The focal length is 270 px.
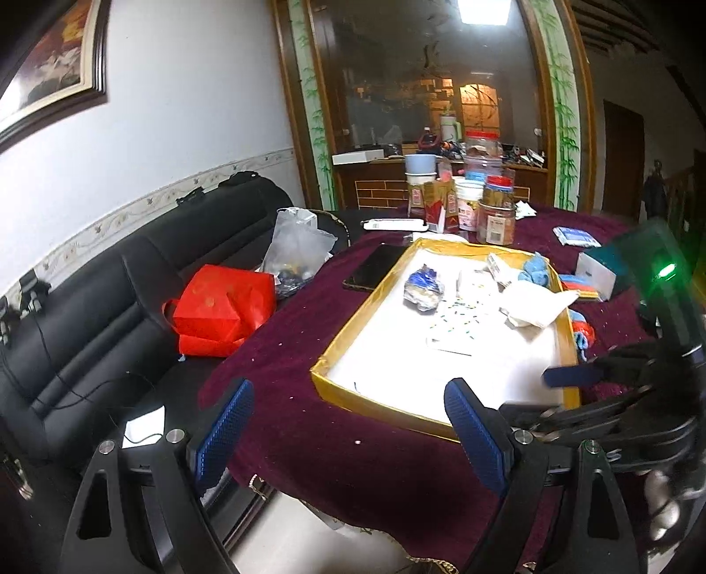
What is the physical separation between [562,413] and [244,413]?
0.510 feet

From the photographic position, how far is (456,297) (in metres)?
0.308

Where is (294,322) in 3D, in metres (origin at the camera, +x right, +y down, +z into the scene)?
(-0.071, 0.023, 0.349)

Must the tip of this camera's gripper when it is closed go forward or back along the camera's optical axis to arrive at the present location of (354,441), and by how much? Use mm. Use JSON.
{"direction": "forward", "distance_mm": 68}

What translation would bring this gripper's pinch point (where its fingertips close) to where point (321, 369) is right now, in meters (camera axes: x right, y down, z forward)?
(-0.024, 0.022, 0.104)

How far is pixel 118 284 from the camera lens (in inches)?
27.39

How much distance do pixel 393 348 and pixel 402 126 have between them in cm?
151.9

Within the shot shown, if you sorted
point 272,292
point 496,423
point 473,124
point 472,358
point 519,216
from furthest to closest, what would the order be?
point 473,124
point 272,292
point 519,216
point 472,358
point 496,423

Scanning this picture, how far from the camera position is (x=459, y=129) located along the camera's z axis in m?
1.162

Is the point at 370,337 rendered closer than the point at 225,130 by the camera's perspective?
Yes

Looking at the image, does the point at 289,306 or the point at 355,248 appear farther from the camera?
the point at 355,248

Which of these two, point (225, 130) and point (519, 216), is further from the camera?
point (225, 130)

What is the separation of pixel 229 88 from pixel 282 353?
1649mm

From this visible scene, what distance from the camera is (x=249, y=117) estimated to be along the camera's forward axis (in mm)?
1291

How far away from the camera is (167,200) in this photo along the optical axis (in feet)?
3.336

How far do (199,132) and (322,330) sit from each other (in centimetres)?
141.0

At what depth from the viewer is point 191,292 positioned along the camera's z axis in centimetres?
77.8

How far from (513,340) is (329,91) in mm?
1628

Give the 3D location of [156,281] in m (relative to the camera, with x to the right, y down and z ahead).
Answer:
(-0.711, -0.087, 0.821)

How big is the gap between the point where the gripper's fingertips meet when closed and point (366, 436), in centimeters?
10.2

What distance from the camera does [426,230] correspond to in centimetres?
55.0

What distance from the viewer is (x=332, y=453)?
0.632 ft

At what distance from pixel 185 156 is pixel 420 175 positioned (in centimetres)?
120.5

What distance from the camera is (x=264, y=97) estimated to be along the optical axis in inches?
51.61

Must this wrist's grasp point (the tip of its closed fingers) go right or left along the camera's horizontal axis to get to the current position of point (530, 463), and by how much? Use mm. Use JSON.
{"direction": "right", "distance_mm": 52}

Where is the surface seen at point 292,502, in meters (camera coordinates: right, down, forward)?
(-0.191, 0.674, 0.733)

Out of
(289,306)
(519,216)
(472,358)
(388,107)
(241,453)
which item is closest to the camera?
(241,453)
